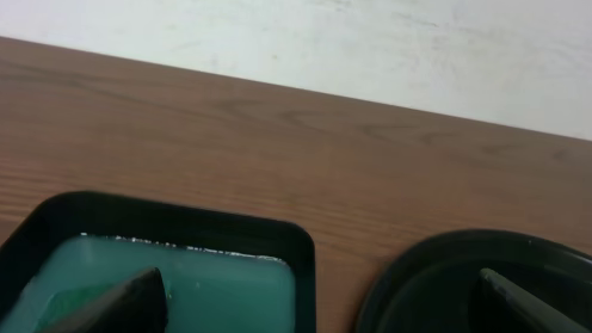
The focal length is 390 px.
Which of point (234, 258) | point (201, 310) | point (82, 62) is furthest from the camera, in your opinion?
point (82, 62)

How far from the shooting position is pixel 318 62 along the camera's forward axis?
59.1cm

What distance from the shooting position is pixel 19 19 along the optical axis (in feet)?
1.82

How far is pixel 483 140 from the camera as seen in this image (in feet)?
1.94

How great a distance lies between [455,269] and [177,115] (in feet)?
1.16

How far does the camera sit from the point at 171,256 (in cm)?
29.7

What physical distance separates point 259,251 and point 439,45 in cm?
44.6

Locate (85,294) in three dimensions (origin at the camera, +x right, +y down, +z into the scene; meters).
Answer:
(-0.131, 0.079, 0.250)

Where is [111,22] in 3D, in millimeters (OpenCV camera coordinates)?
(-261, -205, 556)

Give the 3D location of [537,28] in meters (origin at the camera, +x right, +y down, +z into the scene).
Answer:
(0.371, -0.212, 0.563)

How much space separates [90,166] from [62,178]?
1.04 inches

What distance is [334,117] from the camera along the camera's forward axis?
1.822ft

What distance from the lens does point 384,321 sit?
0.28 meters

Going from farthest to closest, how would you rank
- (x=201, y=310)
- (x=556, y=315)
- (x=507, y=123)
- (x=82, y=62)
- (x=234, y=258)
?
(x=507, y=123) → (x=82, y=62) → (x=234, y=258) → (x=201, y=310) → (x=556, y=315)

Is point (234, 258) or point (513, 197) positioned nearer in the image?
point (234, 258)

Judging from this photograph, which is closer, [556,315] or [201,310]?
[556,315]

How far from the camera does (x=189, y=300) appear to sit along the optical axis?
270 millimetres

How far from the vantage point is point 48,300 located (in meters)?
0.25

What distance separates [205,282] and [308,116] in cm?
31.2

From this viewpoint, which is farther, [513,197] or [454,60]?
[454,60]

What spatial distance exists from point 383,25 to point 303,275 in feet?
1.36

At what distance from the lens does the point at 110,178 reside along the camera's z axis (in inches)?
14.32

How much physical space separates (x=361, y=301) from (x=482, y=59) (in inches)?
18.34
